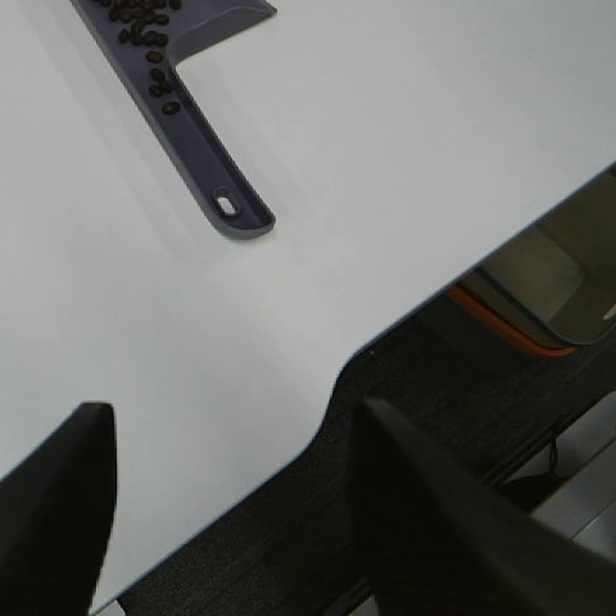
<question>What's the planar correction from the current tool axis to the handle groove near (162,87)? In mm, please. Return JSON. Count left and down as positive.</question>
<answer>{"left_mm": 39, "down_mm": -43}</answer>
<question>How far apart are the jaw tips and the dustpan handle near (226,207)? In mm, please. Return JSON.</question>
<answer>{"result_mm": 271}</answer>
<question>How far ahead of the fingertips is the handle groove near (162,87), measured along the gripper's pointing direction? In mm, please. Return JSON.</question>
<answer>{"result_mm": 329}</answer>
